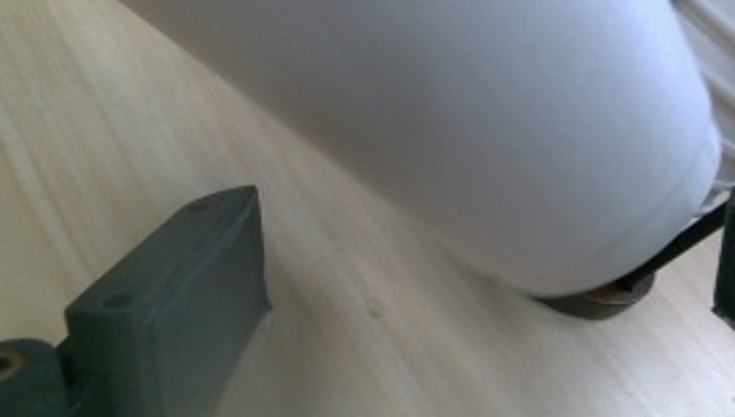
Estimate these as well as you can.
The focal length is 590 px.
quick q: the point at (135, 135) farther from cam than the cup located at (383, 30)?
yes
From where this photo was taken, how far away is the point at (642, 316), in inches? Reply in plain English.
From where the picture was taken, the point at (642, 316) is about 9.0 inches away.
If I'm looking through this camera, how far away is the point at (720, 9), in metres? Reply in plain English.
The point at (720, 9) is at a depth of 0.141 metres.
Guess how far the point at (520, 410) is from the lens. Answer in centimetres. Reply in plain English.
The point at (520, 410) appears at a camera distance of 16.9 centimetres.
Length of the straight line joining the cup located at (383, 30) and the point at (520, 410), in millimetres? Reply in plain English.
The direct distance between the cup located at (383, 30) and the point at (520, 410) works out to 131 millimetres.
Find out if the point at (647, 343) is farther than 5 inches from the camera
yes
